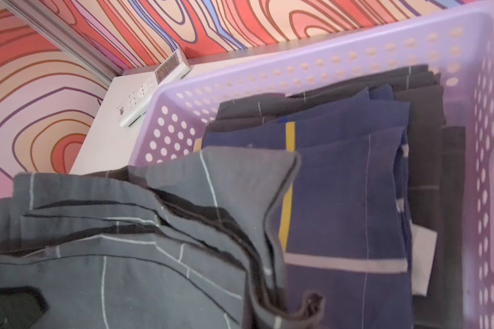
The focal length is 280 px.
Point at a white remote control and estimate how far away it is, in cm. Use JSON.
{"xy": [175, 68], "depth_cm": 46.3}
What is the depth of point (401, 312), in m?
0.182
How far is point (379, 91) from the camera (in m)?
0.233
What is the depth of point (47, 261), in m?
0.167
